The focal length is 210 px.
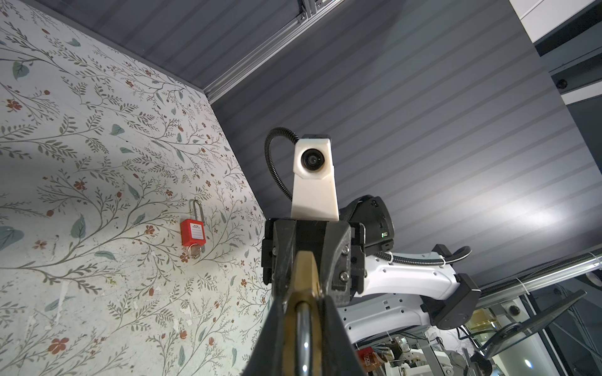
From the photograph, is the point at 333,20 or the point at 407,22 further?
the point at 333,20

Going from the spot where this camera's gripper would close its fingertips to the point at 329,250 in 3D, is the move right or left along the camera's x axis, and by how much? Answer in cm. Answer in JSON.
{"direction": "right", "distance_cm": 2.1}

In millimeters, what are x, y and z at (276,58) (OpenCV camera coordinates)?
(-88, -436, 758)

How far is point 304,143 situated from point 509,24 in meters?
0.82

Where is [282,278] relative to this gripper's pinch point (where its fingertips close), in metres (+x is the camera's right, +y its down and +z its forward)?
(-0.011, 0.004, 0.044)

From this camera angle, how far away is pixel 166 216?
1.294 ft

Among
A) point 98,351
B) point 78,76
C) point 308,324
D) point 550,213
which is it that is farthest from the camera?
point 550,213

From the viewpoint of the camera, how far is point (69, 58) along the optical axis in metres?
0.36

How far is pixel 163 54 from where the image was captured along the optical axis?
23.16 inches

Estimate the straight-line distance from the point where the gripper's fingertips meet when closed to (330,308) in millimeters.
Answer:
27

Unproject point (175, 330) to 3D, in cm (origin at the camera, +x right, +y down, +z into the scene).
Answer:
(-19.0, 20.1, 32.0)

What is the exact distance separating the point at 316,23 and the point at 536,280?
1014 mm

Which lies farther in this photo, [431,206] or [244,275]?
[431,206]

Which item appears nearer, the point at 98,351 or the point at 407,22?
the point at 98,351

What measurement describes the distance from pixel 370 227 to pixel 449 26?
0.72 metres

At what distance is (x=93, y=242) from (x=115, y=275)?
0.05 meters

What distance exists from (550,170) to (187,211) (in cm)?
97.8

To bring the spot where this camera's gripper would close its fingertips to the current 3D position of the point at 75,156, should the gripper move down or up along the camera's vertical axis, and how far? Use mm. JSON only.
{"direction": "up", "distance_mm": 94}

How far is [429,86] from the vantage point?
660 millimetres

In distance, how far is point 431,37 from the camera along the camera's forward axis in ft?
2.12

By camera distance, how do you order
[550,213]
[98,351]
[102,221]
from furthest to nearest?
[550,213] → [102,221] → [98,351]

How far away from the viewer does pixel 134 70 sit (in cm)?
48.9

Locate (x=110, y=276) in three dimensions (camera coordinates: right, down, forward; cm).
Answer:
(-25.1, 10.9, 27.8)

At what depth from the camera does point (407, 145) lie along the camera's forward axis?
689 millimetres

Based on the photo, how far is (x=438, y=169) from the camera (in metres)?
0.67

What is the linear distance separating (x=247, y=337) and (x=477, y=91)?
0.87 metres

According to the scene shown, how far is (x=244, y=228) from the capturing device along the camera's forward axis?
604mm
